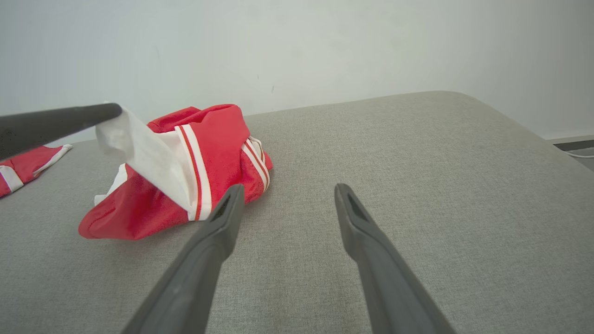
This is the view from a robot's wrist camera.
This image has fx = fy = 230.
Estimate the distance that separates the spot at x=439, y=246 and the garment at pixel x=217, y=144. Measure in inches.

It comes to 9.3 inches.

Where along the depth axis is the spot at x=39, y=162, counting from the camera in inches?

About 15.4 inches.

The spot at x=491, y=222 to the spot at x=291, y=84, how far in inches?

It comes to 19.6 inches.

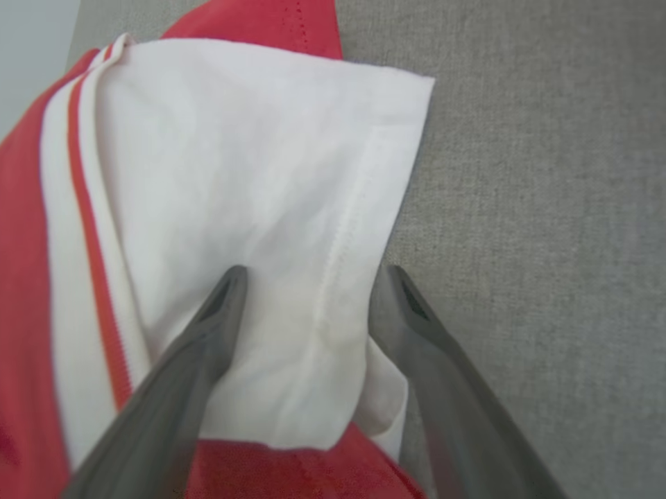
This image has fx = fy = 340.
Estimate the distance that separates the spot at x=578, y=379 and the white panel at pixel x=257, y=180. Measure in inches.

It comes to 4.2 inches.

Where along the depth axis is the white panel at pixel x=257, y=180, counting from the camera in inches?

About 4.3 inches.

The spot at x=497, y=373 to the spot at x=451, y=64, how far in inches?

It comes to 3.9 inches.

